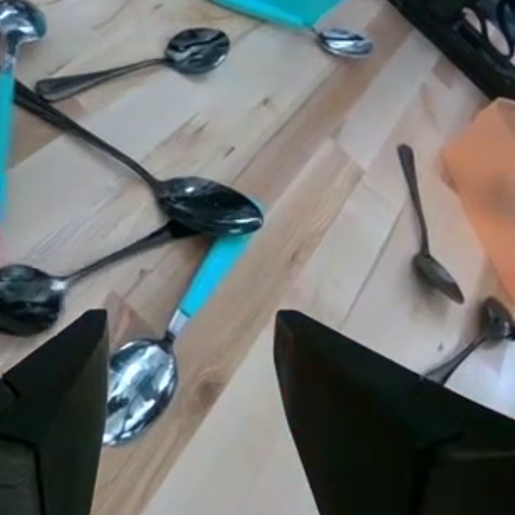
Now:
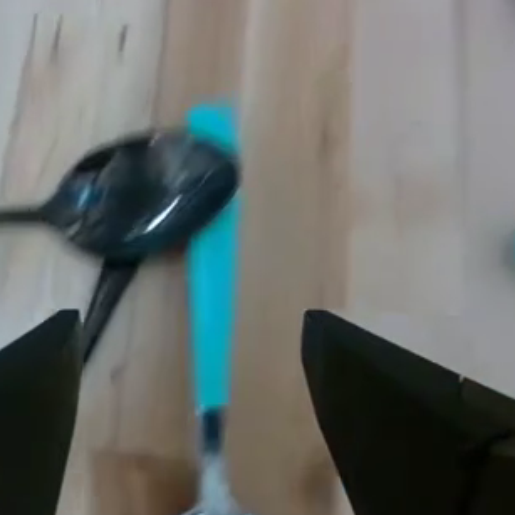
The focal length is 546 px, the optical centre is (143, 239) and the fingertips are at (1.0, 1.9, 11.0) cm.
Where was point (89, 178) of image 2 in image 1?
[196, 184]
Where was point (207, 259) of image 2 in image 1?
[220, 253]
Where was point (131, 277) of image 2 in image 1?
[175, 239]
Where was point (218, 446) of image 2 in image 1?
[175, 336]
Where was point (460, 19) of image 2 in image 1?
[376, 261]
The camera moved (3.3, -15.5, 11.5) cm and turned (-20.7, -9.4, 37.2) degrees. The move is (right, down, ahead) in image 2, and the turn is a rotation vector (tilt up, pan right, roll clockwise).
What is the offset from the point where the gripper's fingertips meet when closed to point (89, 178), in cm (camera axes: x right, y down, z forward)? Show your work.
In image 1: (196, 184)
Lens distortion: small
With the camera's turn undone = (196, 184) rotated by (20.7, 9.4, -37.2) degrees = (175, -78)
Disparity in y = -78 - 178 = -256 px
Pixels from centre = -78 - 239 = -317 px
Depth = (focal length × move down - pixels from centre × move ahead) / disparity = (546 × (-15.5) - (-317) × 11.5) / (-256) = (-8463 - (-3645.5)) / (-256) = -4817.5 / (-256) = 18.8 cm
Right of the camera = (x - centre x) × depth / focal length = (89 - 143) × 18.8 / 546 = -1.9 cm
Down from the camera = (y - centre y) × depth / focal length = (178 - 239) × 18.8 / 546 = -2.1 cm
From the fingertips = (right, down, depth) - fingertips = (-1.9, -2.1, 18.8) - (1.0, 1.9, 11.0) = (-2.9, -4.0, 7.8) cm
Between the fingers? no
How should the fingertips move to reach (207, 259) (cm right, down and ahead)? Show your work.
In image 1: (220, 253)
Lens distortion: small
With the camera's turn undone = (220, 253) rotated by (20.7, 9.4, -37.2) degrees = (243, -28)
Disparity in y = -28 - 259 = -287 px
Pixels from centre = -28 - 239 = -267 px
Depth = (focal length × move down - pixels from centre × move ahead) / disparity = (546 × (-15.5) - (-267) × 11.5) / (-287) = (-8463 - (-3070.5)) / (-287) = -5392.5 / (-287) = 18.8 cm
Right of the camera = (x - centre x) × depth / focal length = (207 - 143) × 18.8 / 546 = 2.2 cm
Down from the camera = (y - centre y) × depth / focal length = (259 - 239) × 18.8 / 546 = 0.7 cm
From the fingertips = (right, down, depth) - fingertips = (2.2, 0.7, 18.8) - (1.0, 1.9, 11.0) = (1.2, -1.2, 7.8) cm
Between the fingers? no
